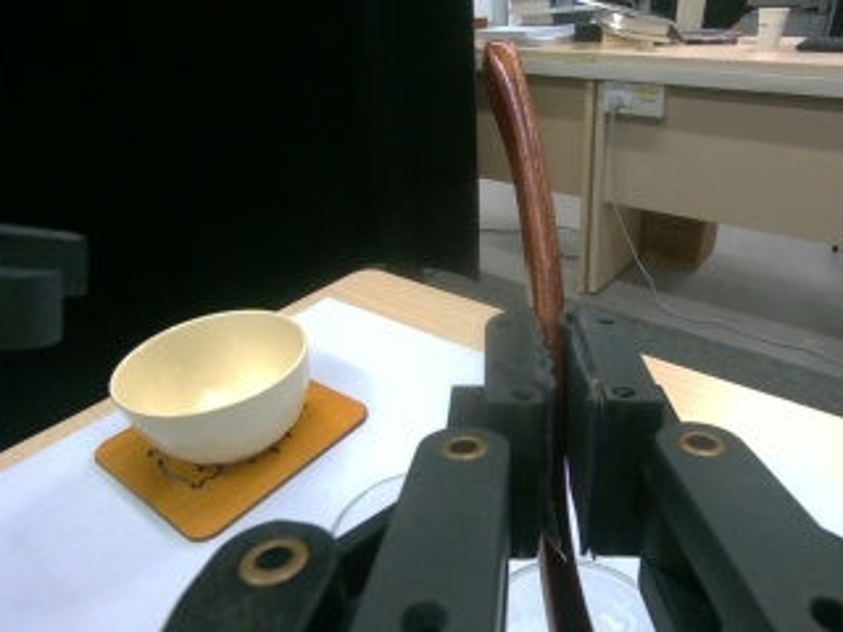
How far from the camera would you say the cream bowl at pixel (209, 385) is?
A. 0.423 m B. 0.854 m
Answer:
A
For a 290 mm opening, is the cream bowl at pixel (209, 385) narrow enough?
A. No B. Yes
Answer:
B
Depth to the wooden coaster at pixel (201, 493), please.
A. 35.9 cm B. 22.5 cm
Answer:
A
